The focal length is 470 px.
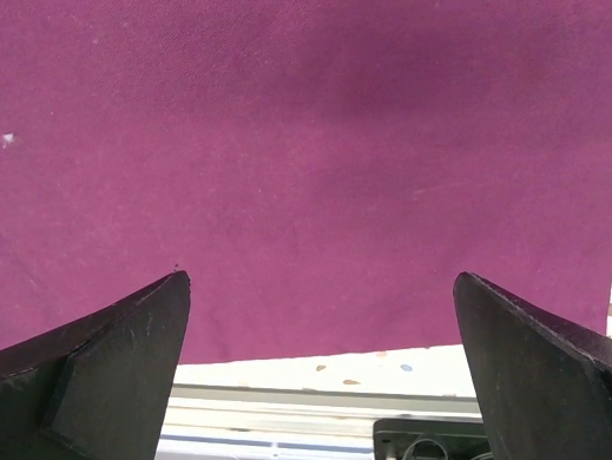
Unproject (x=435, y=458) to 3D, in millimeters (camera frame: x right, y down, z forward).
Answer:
(99, 175, 350)

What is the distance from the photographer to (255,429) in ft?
1.247

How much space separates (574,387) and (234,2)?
0.153m

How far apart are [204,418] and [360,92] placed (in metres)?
0.305

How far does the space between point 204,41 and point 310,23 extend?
0.040 meters

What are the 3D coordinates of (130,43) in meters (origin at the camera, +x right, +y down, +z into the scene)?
(-0.066, -0.071, 0.177)

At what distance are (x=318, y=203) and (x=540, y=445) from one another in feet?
0.470

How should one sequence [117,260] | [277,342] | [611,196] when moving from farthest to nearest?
[277,342], [117,260], [611,196]

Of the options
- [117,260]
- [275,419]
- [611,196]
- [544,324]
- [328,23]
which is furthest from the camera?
[275,419]

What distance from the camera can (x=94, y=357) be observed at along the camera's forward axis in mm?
89

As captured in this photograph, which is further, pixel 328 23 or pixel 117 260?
pixel 117 260

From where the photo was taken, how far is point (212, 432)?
1.286 ft

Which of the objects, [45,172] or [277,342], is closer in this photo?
[45,172]

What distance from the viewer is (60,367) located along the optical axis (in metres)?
0.079

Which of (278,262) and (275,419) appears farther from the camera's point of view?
(275,419)

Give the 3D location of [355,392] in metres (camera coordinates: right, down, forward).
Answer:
(0.035, 0.114, 0.325)

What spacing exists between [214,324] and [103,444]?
0.646ft

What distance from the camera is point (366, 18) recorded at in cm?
15.9

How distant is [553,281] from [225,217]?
0.166 m

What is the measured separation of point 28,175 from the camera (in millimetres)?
228

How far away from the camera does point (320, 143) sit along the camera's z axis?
19.4 cm

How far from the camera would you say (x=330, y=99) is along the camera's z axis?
0.591 ft

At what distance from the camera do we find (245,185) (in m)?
0.214
